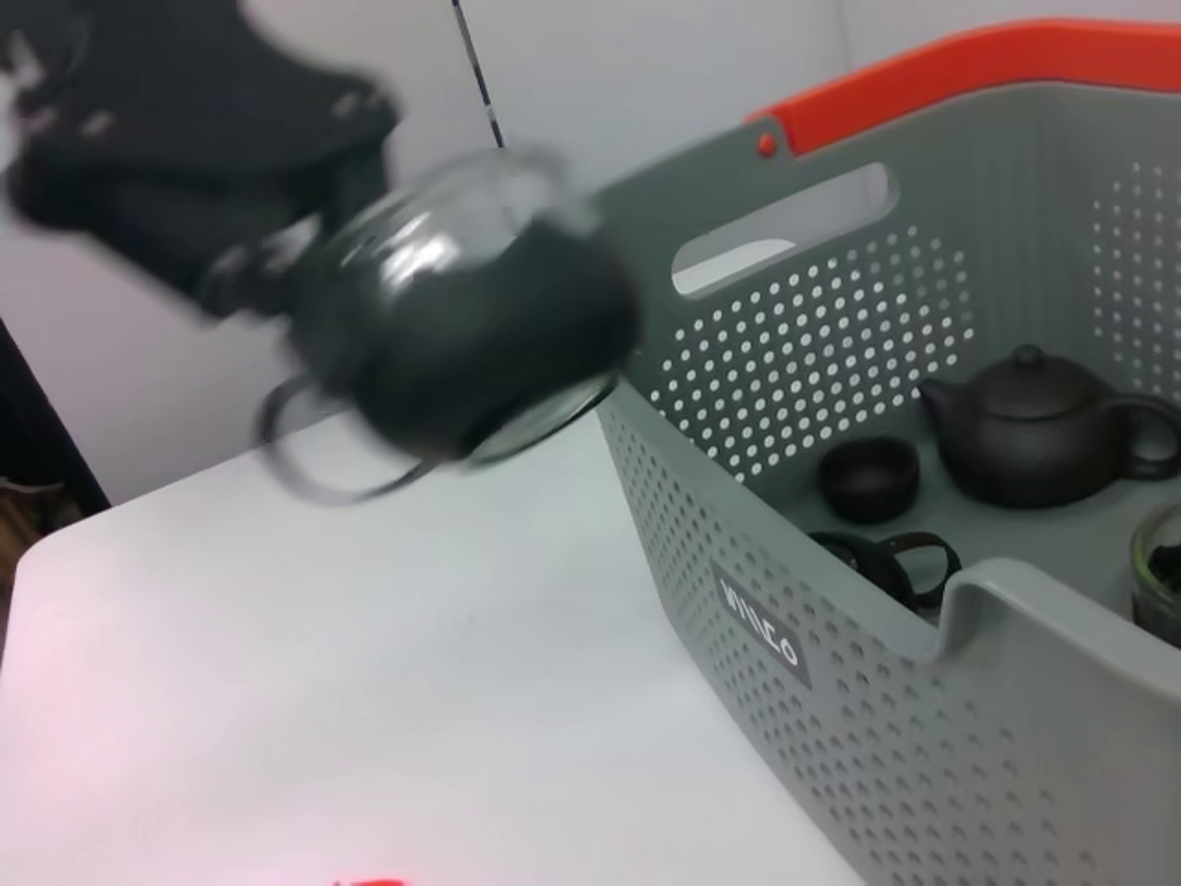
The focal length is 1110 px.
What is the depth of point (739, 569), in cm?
34.4
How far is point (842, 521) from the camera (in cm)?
54.0
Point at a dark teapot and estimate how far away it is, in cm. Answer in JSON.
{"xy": [1034, 425], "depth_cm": 49.1}
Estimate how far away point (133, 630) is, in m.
0.63
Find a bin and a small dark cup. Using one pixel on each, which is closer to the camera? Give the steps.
Bin: at (1034, 630), depth ≈ 19.9 cm
Small dark cup: at (868, 477), depth ≈ 53.4 cm
Depths: 19.9 < 53.4
Closer: bin
